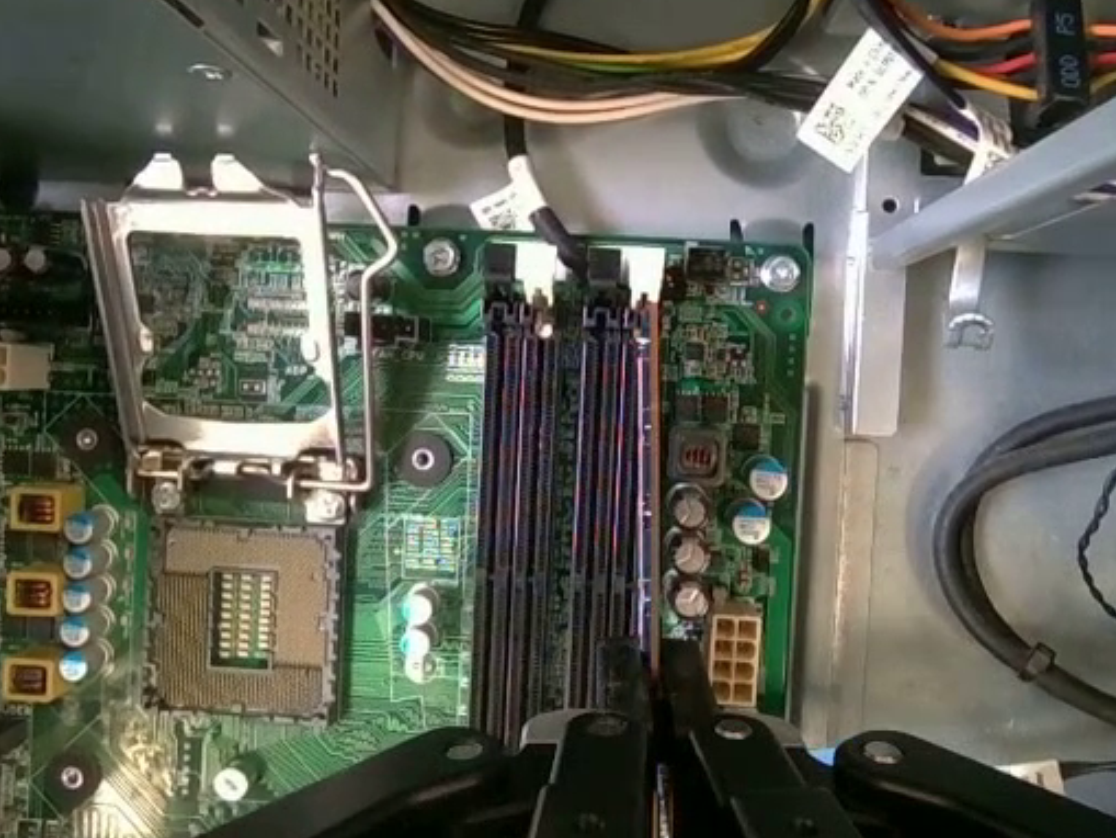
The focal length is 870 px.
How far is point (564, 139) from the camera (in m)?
0.195
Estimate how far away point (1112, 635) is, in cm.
19.6
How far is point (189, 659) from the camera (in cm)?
18.8
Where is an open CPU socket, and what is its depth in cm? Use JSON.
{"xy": [242, 619], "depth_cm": 18.8}
